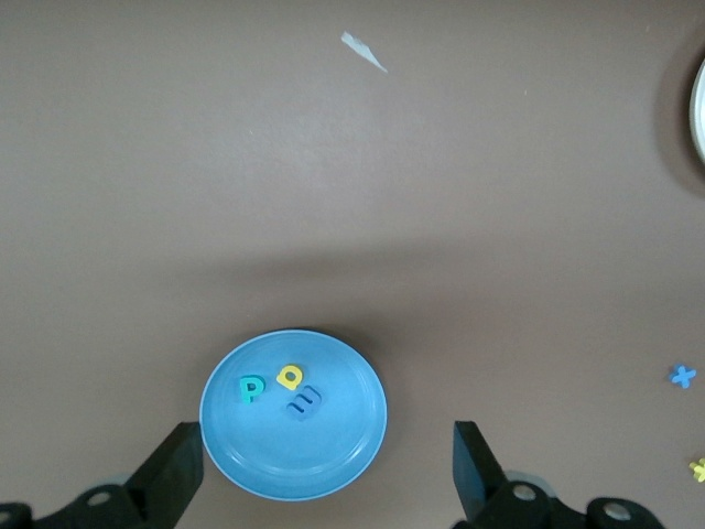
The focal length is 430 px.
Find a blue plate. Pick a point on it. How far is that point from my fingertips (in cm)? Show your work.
Where the fingertips would meet: at (329, 430), depth: about 16.4 cm
Blue plate: at (294, 438), depth: about 47.6 cm
Ahead = object depth - fingertip depth = 47.6 - 16.4 = 31.2 cm
Right of the fingertips: about -5.8 cm
Down from the fingertips: about 12.7 cm
Distance = sqrt(ahead^2 + right^2 + down^2) = sqrt(31.2^2 + (-5.8)^2 + 12.7^2) = 34.2 cm
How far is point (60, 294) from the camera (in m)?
0.43
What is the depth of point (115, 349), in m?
0.45
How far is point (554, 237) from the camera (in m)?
0.46
